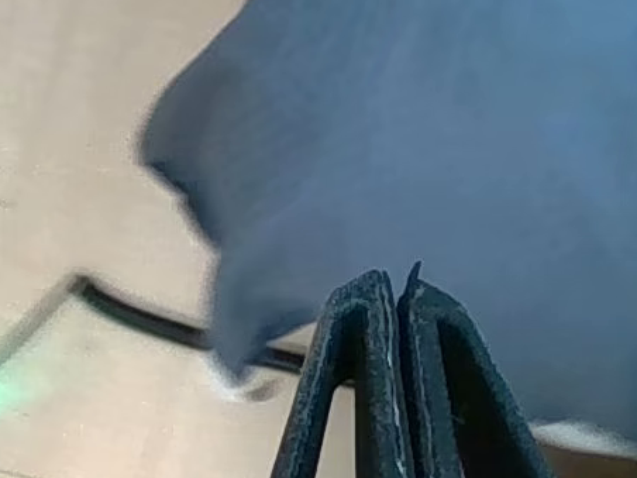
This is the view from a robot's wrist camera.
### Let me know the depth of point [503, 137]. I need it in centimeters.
Point [503, 137] sits about 34.2 cm away.

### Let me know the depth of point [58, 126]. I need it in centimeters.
Point [58, 126] sits about 95.9 cm away.

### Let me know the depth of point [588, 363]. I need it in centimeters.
Point [588, 363] sits about 42.4 cm away.

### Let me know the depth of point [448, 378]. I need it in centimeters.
Point [448, 378] sits about 10.8 cm away.

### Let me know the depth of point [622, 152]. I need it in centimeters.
Point [622, 152] sits about 34.5 cm away.

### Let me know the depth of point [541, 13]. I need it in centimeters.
Point [541, 13] sits about 34.4 cm away.

